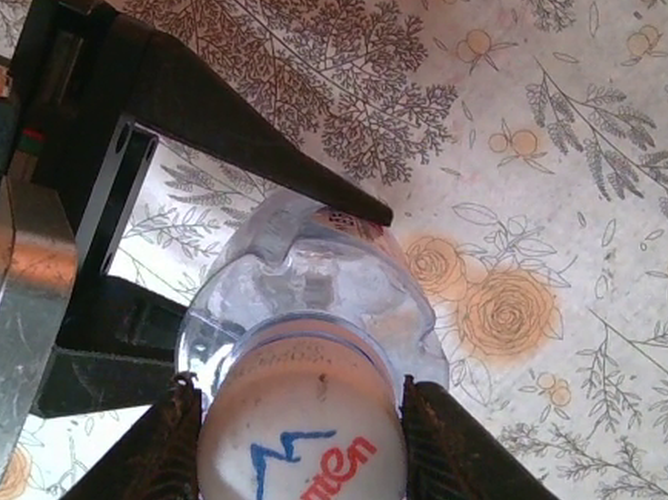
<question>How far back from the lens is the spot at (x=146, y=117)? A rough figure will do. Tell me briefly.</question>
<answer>Depth: 5 inches.</answer>
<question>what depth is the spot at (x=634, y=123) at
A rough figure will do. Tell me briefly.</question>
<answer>It's about 10 inches away.</answer>
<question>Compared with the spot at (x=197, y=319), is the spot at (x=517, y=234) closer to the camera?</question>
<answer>no</answer>
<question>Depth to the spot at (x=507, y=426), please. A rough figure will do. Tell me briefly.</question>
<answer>It's about 12 inches away.</answer>
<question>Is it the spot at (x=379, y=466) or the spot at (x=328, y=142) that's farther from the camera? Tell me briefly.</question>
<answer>Probably the spot at (x=328, y=142).</answer>
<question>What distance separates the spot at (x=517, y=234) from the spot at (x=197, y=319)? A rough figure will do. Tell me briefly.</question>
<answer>~7 inches</answer>
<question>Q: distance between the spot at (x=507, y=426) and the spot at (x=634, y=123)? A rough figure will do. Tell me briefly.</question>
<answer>It comes to 6 inches.</answer>
